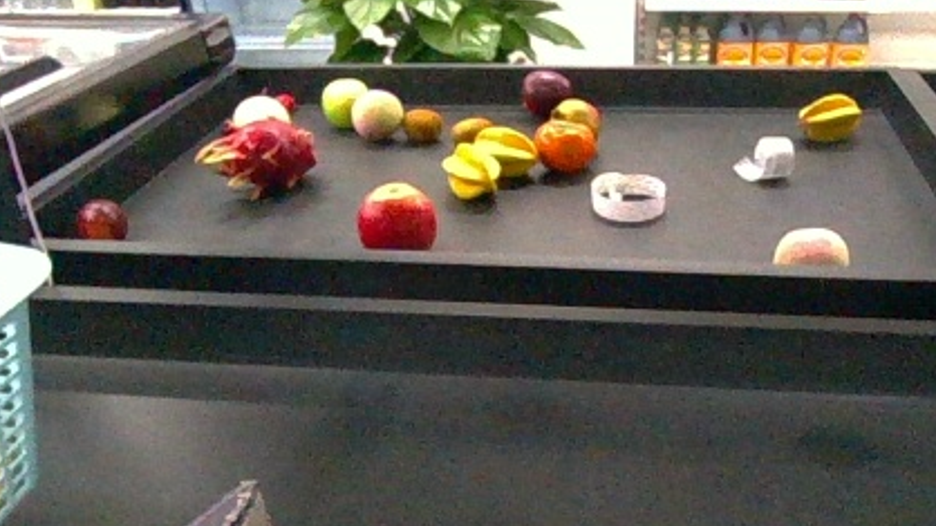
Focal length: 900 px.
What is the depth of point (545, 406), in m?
0.806
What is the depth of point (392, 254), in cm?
92.6
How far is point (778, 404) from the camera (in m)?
0.802
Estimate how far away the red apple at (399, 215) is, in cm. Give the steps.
Actual size ≈ 8.9 cm
Opposite edges: (359, 215), (435, 215)
Size in the image = 435 - 359 = 76 px
Depth = focal length · actual size / size in the image = 900 · 8.9 / 76 = 105.4 cm
